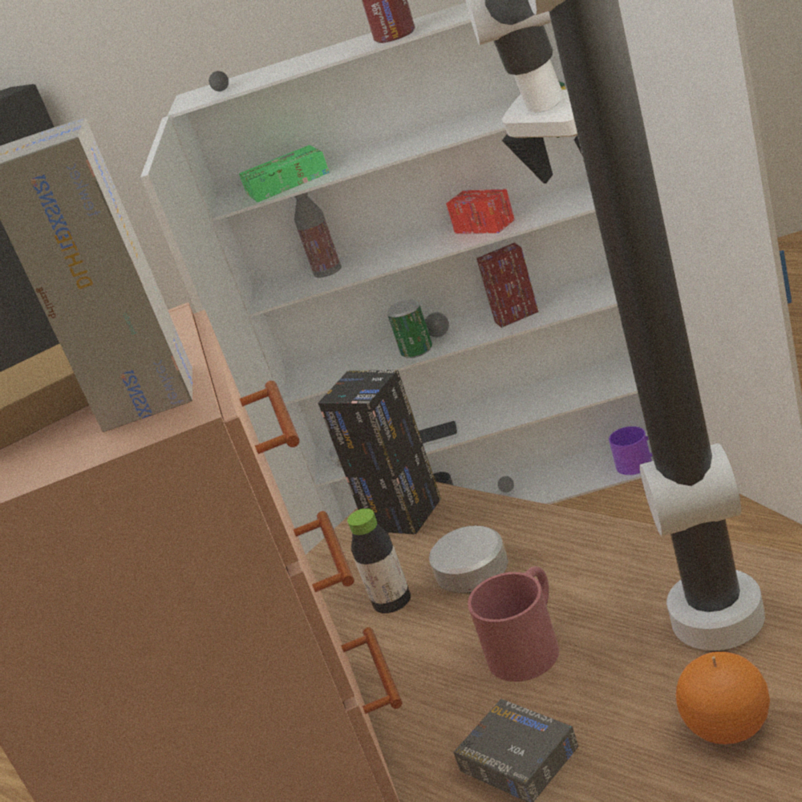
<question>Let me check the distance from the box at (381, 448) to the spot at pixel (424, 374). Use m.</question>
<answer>1.39</answer>
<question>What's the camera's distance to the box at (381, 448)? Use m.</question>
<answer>1.40</answer>
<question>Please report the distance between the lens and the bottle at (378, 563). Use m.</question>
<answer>1.30</answer>
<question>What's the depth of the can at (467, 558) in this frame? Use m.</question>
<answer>1.32</answer>
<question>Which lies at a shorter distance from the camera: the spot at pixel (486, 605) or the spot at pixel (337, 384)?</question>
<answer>spot at pixel (486, 605)</answer>
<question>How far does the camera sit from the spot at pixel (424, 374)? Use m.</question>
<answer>2.78</answer>
